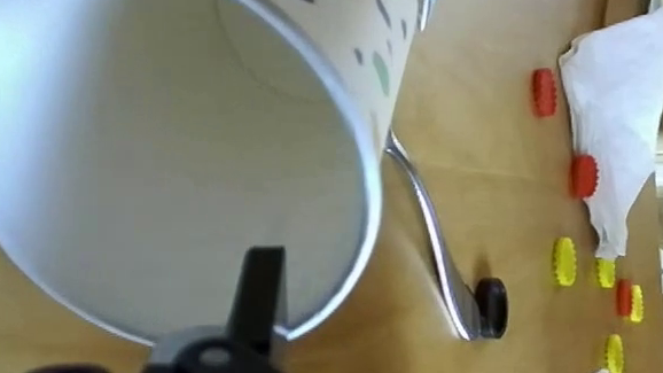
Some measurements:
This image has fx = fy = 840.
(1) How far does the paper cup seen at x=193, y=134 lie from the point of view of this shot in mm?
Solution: 208 mm
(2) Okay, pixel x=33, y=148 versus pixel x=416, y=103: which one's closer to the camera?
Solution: pixel x=33, y=148
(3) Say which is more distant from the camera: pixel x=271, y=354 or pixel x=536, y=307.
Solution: pixel x=536, y=307
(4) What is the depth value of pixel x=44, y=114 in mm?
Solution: 178 mm
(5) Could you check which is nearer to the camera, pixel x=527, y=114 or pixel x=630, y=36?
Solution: pixel x=527, y=114
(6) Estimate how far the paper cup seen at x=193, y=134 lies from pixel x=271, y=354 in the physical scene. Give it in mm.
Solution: 94 mm
